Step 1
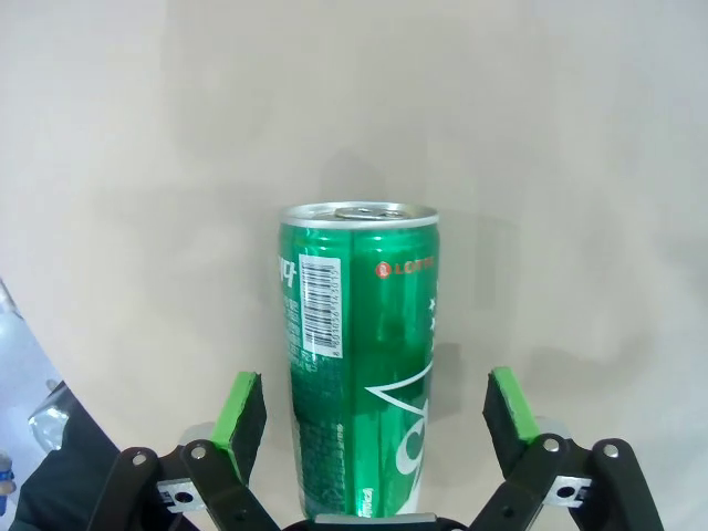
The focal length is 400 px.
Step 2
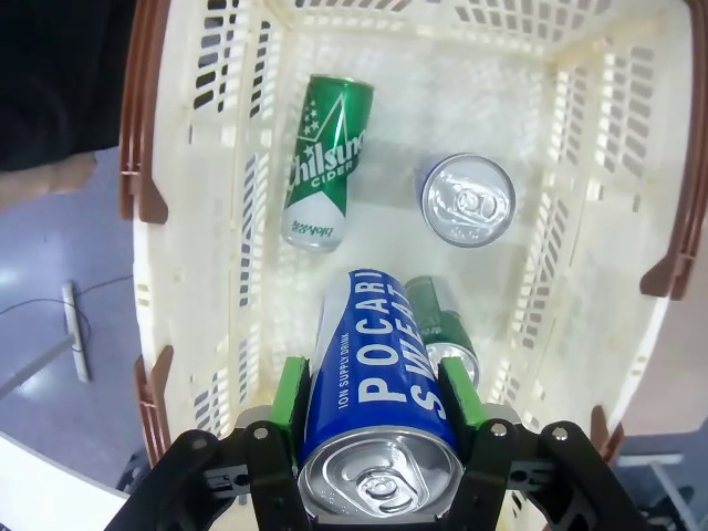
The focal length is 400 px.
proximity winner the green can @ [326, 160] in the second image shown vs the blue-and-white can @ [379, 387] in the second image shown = the blue-and-white can
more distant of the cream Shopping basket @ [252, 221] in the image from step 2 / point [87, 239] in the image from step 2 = point [87, 239] in the image from step 2
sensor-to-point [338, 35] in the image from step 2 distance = 11.8 inches
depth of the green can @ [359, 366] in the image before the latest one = 4.3 inches
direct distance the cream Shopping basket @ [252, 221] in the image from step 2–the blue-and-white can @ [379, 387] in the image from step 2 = 8.9 inches
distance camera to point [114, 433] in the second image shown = 64.8 inches
